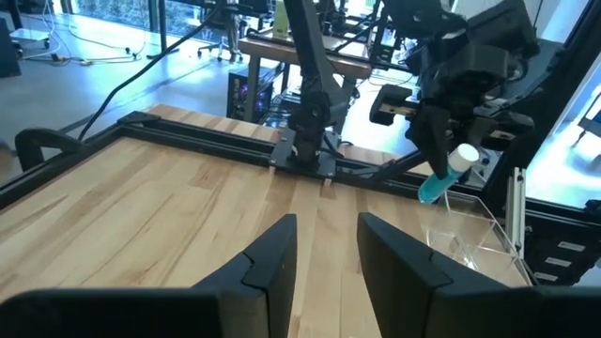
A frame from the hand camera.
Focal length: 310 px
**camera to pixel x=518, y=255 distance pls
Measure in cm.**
48.0 cm

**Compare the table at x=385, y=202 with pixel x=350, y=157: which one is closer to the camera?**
the table at x=385, y=202

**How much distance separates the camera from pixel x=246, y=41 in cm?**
172.1 cm

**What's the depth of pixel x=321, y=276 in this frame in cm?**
38.7 cm

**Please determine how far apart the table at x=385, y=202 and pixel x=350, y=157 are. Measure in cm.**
16.6 cm

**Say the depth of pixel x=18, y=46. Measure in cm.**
330.1 cm

